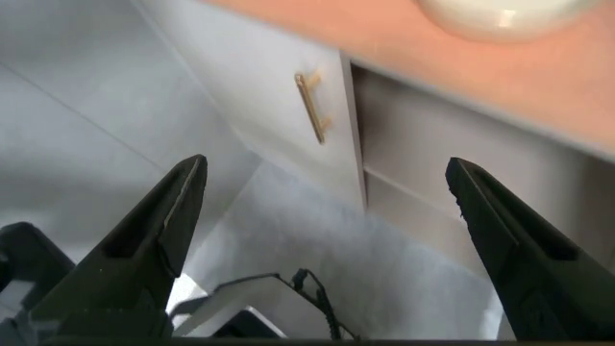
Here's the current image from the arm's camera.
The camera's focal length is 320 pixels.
- foreground pick, the spot at (444, 234) vs the spot at (200, 37): spot at (200, 37)
- closer: the spot at (589, 104) or the spot at (326, 246): spot at (589, 104)
- closer to camera (the spot at (112, 143) vs the spot at (253, 196)): spot at (112, 143)
- the spot at (458, 312) distance to camera (inches): 31
- point-to-point distance the spot at (589, 104)–the spot at (444, 234) (inches): 24
- the spot at (458, 312) to the spot at (112, 143) straight line (inches): 36
